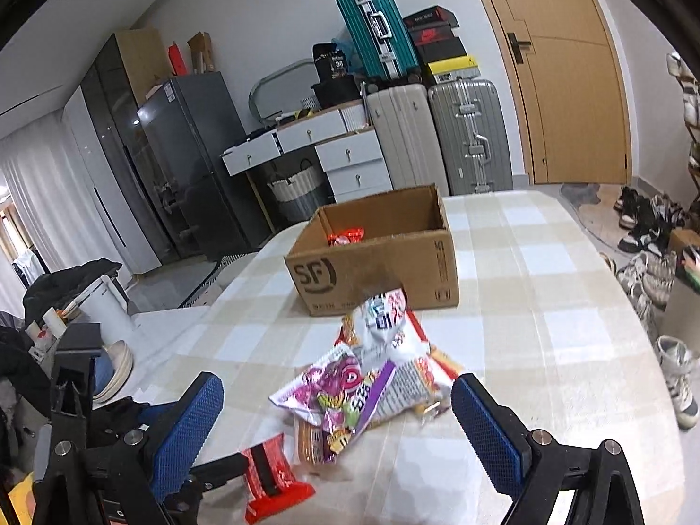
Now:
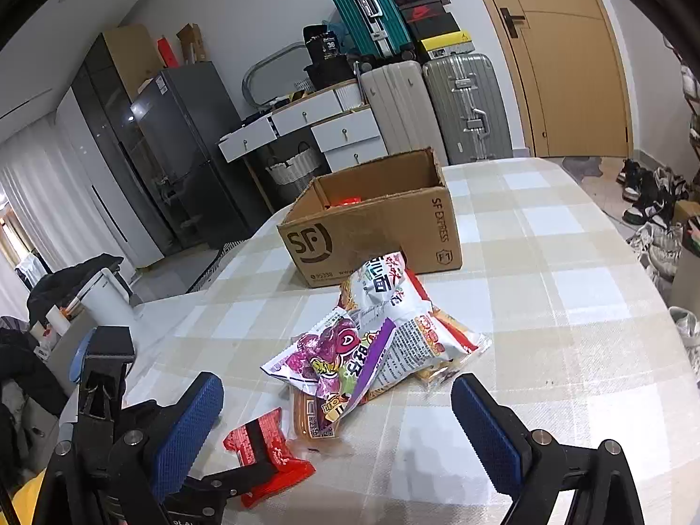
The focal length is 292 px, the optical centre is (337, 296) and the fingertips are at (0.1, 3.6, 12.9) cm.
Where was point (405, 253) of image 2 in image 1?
[406, 291]
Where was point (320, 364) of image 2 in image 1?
[325, 398]
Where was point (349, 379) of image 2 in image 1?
[352, 414]
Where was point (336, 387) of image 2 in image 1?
[340, 421]
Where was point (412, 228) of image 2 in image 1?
[413, 267]
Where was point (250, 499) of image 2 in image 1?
[254, 517]
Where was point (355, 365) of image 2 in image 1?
[358, 402]
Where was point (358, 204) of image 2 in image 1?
[364, 242]
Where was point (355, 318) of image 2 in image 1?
[357, 355]
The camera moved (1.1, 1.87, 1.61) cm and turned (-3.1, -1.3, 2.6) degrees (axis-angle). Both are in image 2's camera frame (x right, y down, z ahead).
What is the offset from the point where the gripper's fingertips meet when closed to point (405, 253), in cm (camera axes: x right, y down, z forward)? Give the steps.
Match in image 1: (406, 291)
Lens distortion: small
With the camera's turn undone = (406, 291) rotated by (3.1, 1.3, -2.6) degrees = (413, 272)
Shift in y = 272 - 253 = 19 px
Pixels from centre = 272 - 296 = -24 px
Depth = (focal length × move down - pixels from centre × move ahead) / shift = (292 × 1.87 - (-24) × 1.61) / 19 = (546.04 - (-38.64)) / 19 = 584.68 / 19 = 30.8 cm
Right of the camera = (x - centre x) × depth / focal length = (405 - 337) × 30.8 / 292 = 7.2 cm
Down from the camera = (y - centre y) × depth / focal length = (253 - 296) × 30.8 / 292 = -4.5 cm
From the fingertips = (right, down, depth) - fingertips = (7.2, -4.5, 30.8) - (0.1, 3.6, 12.9) = (7.1, -8.1, 17.9) cm
If I closed now, would that point be between the fingertips? no
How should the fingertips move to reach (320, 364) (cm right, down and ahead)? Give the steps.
Match in image 1: (325, 398)
Lens distortion: too large to triangulate
Estimated depth ≈ 19.5 cm
Right of the camera = (x - centre x) × depth / focal length = (320 - 337) × 19.5 / 292 = -1.1 cm
Down from the camera = (y - centre y) × depth / focal length = (364 - 296) × 19.5 / 292 = 4.5 cm
From the fingertips = (right, down, depth) - fingertips = (-1.1, 4.5, 19.5) - (0.1, 3.6, 12.9) = (-1.2, 0.9, 6.6) cm
If I closed now, would that point be between the fingertips? no
